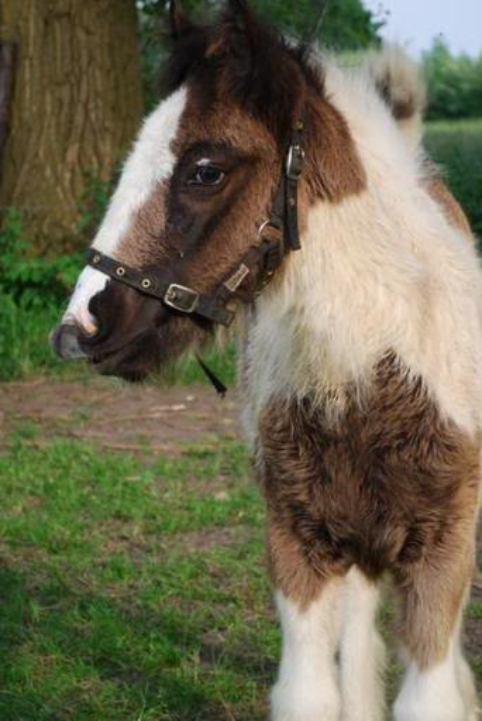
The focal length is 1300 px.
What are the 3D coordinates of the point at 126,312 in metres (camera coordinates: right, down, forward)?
(-0.26, -0.11, 2.90)

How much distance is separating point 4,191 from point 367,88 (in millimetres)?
6600

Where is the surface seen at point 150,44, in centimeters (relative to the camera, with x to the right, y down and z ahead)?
(-70, -242, 995)

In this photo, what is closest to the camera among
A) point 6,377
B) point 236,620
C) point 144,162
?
point 144,162

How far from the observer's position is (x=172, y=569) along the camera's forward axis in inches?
211

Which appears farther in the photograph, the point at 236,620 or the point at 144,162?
the point at 236,620

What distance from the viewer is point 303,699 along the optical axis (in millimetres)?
3225

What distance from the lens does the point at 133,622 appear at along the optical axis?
486cm

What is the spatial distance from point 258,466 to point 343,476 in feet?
1.32

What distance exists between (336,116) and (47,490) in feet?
11.9

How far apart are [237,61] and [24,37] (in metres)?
6.95

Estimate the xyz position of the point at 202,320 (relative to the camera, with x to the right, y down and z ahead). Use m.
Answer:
(-0.09, -0.09, 3.03)

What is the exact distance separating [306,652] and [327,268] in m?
0.95

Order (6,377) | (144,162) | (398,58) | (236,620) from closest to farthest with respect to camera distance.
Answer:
(144,162) < (398,58) < (236,620) < (6,377)

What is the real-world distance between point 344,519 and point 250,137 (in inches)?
37.8

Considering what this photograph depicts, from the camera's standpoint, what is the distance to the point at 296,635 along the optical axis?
3229 mm

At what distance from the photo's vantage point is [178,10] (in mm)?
3129

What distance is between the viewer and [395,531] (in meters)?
3.20

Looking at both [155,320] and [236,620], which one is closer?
[155,320]

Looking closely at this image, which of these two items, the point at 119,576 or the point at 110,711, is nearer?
the point at 110,711

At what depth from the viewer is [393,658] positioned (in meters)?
4.59

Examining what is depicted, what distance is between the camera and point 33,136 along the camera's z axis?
31.3 ft

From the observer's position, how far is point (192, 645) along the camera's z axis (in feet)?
15.4
